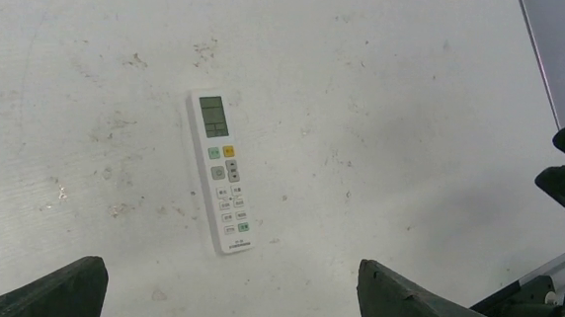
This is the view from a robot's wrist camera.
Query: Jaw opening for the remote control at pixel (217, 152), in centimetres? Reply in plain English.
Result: The real-world width of the remote control at pixel (217, 152) is close to 3.5 cm.
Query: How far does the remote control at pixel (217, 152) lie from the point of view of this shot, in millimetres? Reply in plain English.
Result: The camera is separated from the remote control at pixel (217, 152) by 383 mm.
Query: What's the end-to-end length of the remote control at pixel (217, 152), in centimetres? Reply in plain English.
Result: At full length, the remote control at pixel (217, 152) measures close to 14.8 cm.
